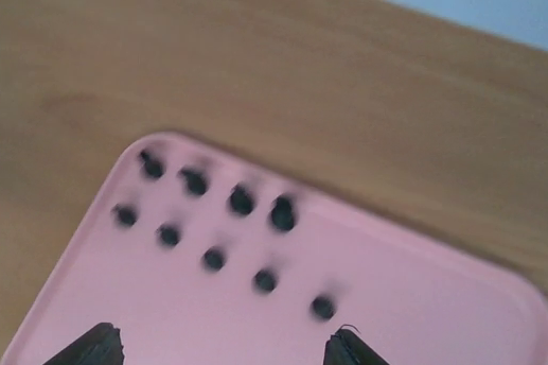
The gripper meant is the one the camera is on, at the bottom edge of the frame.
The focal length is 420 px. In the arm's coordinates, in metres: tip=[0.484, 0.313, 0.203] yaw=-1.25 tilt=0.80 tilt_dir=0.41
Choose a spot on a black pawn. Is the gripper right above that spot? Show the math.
Black pawn: pixel (283, 219)
Going straight down, the gripper lands at: (254, 353)
Offset right in the picture ~ 0.021 m
Offset up in the picture ~ 0.089 m
Picture right, in the arm's axes = (cos(yaw), sin(yaw)) = (cos(-1.25), sin(-1.25)) = (0.315, -0.949)
Picture up, in the arm's axes = (-sin(yaw), cos(yaw)) = (0.949, 0.315)
Move = offset right * picture right + offset up * picture up = 0.021 * (0.315, -0.949) + 0.089 * (0.949, 0.315) = (0.091, 0.008) m
Target = tip + move = (0.484, 0.313) + (0.091, 0.008) = (0.575, 0.321) m
Distance to move = sqrt(0.091**2 + 0.008**2) = 0.091 m
Lined up (within 0.02 m)? 0.091 >= 0.02, so no
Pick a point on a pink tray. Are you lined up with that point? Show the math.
Pink tray: pixel (225, 357)
Going straight down, the gripper lands at: (254, 353)
Offset right in the picture ~ -0.020 m
Offset up in the picture ~ -0.002 m
Picture right, in the arm's axes = (cos(yaw), sin(yaw)) = (cos(-1.25), sin(-1.25)) = (0.315, -0.949)
Picture up, in the arm's axes = (-sin(yaw), cos(yaw)) = (0.949, 0.315)
Move = offset right * picture right + offset up * picture up = -0.020 * (0.315, -0.949) + (-0.002) * (0.949, 0.315) = (-0.008, 0.018) m
Target = tip + move = (0.484, 0.313) + (-0.008, 0.018) = (0.476, 0.331) m
Distance to move = sqrt((-0.008)**2 + 0.018**2) = 0.01970 m
Lined up (within 0.02 m)? 0.01970 < 0.02, so yes
